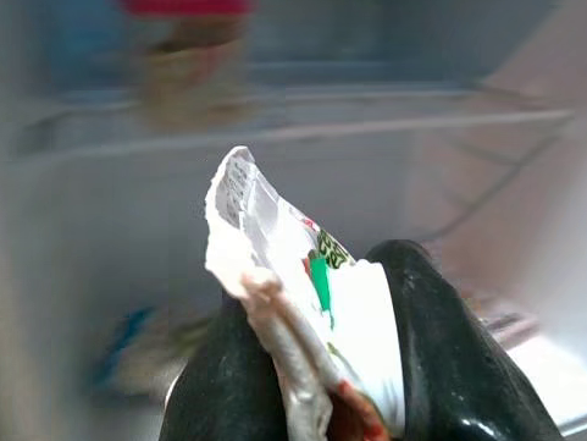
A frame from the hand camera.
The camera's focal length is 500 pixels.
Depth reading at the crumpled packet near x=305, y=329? Approx. 6.3 cm.
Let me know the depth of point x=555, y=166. Approx. 37.3 cm.
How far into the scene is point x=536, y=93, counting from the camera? Approx. 38.0 cm.
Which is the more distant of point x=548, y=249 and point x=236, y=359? Point x=548, y=249.
